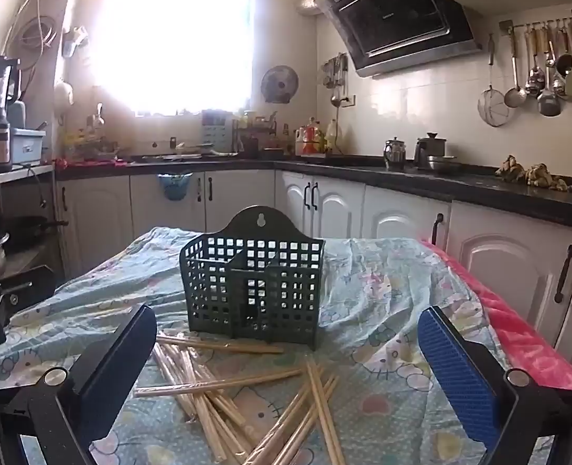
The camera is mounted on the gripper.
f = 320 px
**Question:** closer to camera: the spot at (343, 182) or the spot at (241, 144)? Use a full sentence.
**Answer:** Of the spot at (343, 182) and the spot at (241, 144), nearest the camera position is the spot at (343, 182).

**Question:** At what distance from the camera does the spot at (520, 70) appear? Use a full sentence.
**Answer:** The distance from the camera to the spot at (520, 70) is 0.91 metres.

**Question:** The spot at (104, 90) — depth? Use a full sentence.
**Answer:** The spot at (104, 90) sits 1.76 metres from the camera.

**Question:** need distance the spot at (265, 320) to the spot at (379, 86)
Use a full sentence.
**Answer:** A string stretched from the spot at (265, 320) to the spot at (379, 86) would measure 1.76 metres.

